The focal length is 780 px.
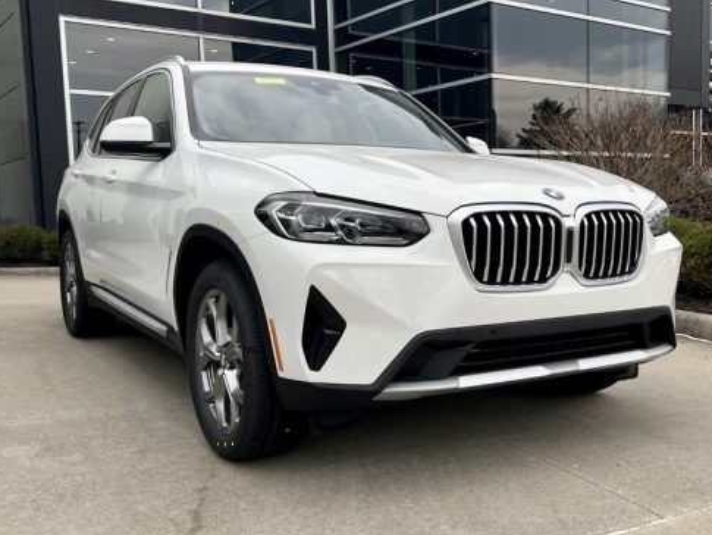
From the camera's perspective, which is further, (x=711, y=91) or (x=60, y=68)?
(x=711, y=91)

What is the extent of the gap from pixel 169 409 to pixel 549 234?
2282mm

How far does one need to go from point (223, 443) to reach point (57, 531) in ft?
2.46

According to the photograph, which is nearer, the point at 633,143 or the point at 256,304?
the point at 256,304

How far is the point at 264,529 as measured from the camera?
8.94 feet

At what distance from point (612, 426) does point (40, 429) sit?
281 centimetres

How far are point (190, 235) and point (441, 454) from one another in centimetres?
147

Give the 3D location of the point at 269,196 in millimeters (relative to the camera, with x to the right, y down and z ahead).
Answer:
(-325, -268, 2948)

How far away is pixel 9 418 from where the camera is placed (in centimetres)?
407

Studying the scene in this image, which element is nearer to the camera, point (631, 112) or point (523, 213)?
point (523, 213)

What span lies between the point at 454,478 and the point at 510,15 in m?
12.9

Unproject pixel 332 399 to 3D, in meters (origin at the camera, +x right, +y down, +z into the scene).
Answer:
(-0.08, 0.47, 2.80)

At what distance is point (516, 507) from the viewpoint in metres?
2.85

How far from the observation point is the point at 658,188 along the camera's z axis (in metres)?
9.07

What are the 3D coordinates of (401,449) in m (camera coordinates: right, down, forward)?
(0.21, 0.82, 3.49)

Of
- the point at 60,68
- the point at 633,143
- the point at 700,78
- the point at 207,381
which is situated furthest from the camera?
the point at 700,78

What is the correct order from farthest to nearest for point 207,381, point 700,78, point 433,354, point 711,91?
point 711,91 > point 700,78 > point 207,381 > point 433,354

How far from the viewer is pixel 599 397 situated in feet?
13.9

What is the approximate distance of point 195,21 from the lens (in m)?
14.9

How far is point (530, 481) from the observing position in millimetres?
3100

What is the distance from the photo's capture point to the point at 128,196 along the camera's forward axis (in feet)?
14.6

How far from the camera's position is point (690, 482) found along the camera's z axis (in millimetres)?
3053

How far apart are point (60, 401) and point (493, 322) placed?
8.78ft
